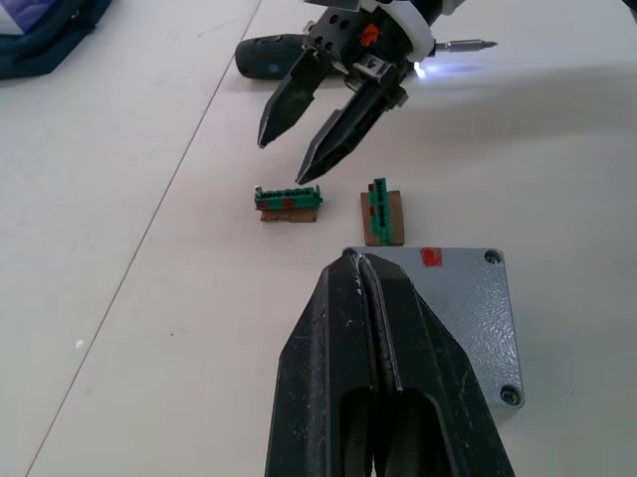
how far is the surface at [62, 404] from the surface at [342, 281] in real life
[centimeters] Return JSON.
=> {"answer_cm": 21.0}
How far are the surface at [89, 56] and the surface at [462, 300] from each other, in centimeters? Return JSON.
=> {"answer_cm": 47.1}
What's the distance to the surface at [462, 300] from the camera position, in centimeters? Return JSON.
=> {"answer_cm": 15.3}
